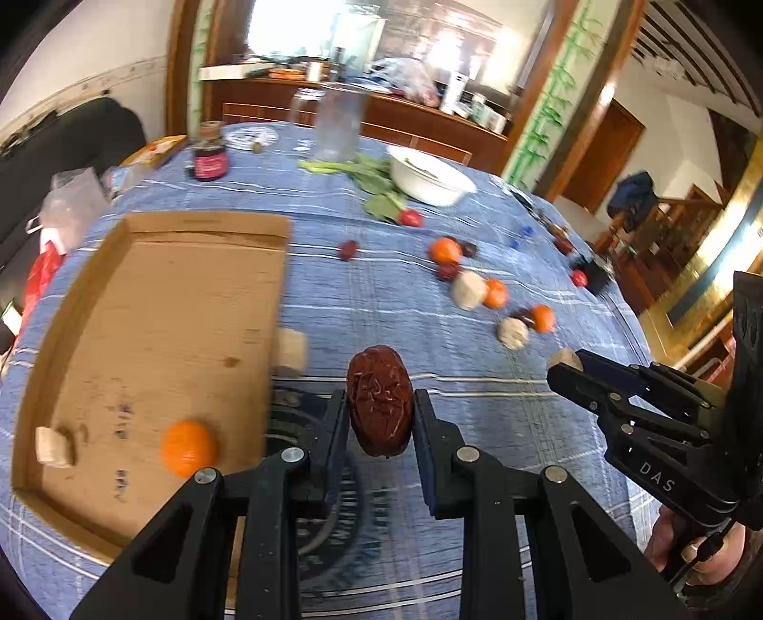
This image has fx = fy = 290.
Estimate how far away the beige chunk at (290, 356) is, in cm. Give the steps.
Physical size ≈ 3.3 cm
Edges: (289, 376), (293, 330)
Size in pixels = √((293 − 289)² + (376 − 330)²) = 46 px
Depth = focal length × physical size ÷ size in pixels = 290 × 3.3 ÷ 46 = 20.8 cm
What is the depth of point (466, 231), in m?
0.416
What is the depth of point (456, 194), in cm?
41.1
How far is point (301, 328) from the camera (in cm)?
23.8
